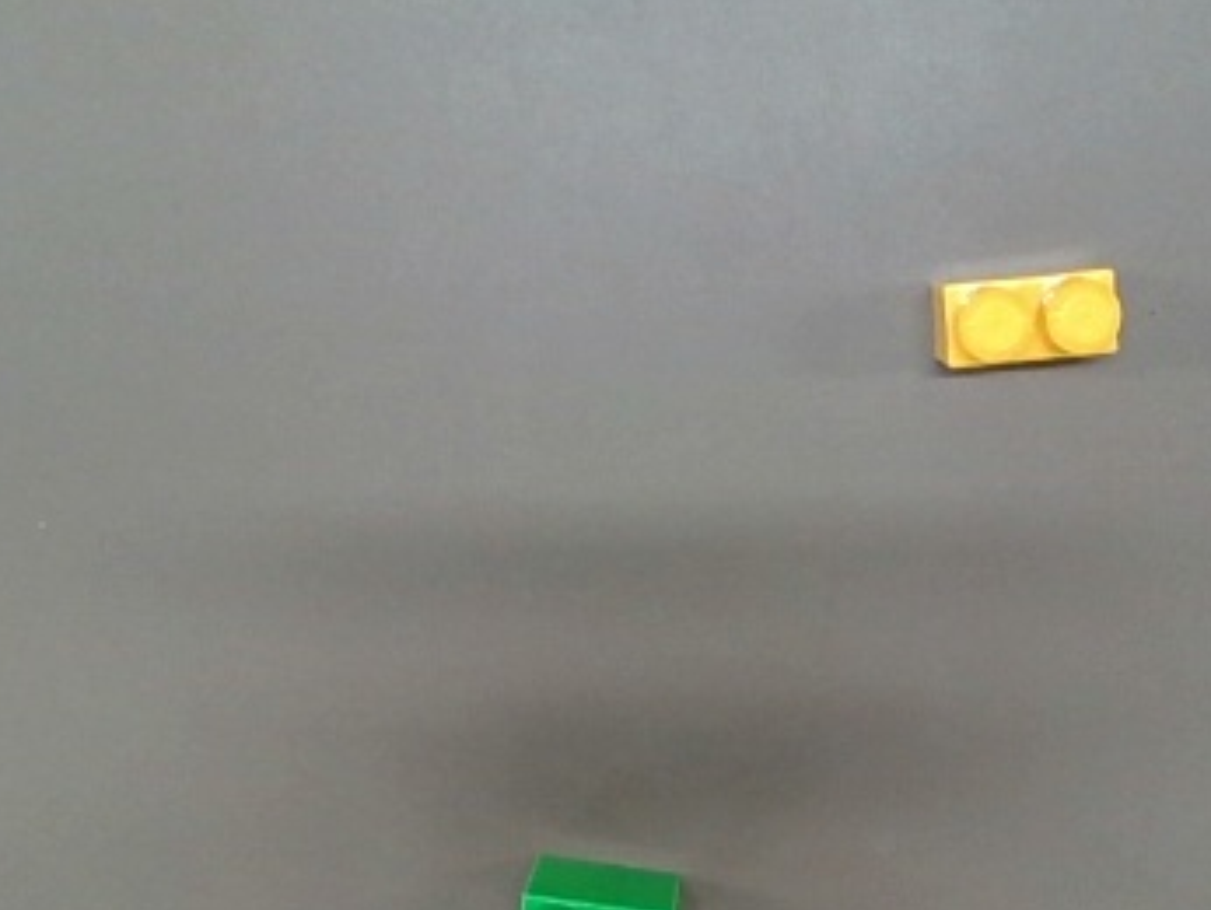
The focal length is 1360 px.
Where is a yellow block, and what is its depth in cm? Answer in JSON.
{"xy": [1034, 316], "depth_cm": 48.6}
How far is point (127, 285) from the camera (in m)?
0.540
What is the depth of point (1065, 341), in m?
0.480
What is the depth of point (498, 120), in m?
0.523
